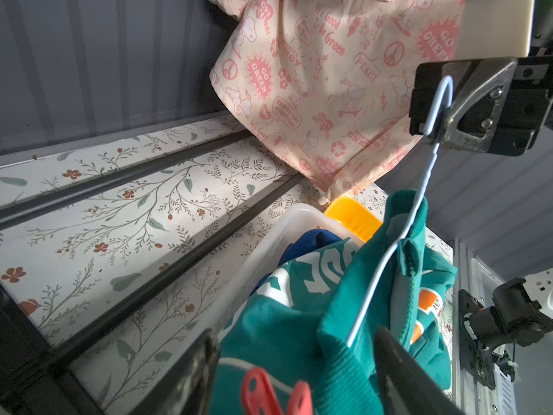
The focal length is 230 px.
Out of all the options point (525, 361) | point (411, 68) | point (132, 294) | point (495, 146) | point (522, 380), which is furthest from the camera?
point (525, 361)

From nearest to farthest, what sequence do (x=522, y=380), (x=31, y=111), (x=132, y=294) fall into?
1. (x=132, y=294)
2. (x=31, y=111)
3. (x=522, y=380)

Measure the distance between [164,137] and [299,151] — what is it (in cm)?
27.2

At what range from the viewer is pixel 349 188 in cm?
41.3

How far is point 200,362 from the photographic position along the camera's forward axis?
0.266 ft

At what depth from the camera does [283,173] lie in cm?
56.2

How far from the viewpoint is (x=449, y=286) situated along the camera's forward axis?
0.778 ft

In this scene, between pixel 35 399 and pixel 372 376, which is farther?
pixel 35 399

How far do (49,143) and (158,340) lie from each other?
34.7 centimetres

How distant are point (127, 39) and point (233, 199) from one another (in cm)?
28.4

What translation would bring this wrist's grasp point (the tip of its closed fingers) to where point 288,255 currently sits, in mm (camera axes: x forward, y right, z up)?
(225, 11, -11)

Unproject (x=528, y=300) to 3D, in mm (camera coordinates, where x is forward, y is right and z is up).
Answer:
(377, 445, -154)

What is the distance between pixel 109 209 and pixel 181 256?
0.389ft

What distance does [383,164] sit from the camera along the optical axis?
0.374m

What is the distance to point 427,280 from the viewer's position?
234 mm

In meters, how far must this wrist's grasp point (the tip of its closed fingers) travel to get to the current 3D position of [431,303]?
0.187

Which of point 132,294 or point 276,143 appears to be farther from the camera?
point 276,143

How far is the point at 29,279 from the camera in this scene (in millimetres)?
270

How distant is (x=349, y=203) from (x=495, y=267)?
58.8 cm

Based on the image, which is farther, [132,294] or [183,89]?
[183,89]

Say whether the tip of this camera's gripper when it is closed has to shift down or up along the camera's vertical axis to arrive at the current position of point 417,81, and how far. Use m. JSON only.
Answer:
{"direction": "up", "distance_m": 0.161}

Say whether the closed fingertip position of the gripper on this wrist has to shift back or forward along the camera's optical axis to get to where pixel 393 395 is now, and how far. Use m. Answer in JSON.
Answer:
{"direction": "back", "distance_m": 0.021}

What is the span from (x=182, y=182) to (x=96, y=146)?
14.2 cm

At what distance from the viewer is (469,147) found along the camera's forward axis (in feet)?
0.563

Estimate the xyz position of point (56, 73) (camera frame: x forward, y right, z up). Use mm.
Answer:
(347, -304, 175)

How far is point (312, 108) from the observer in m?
0.460

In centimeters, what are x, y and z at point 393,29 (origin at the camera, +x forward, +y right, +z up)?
(33.6, 17.6, 25.0)
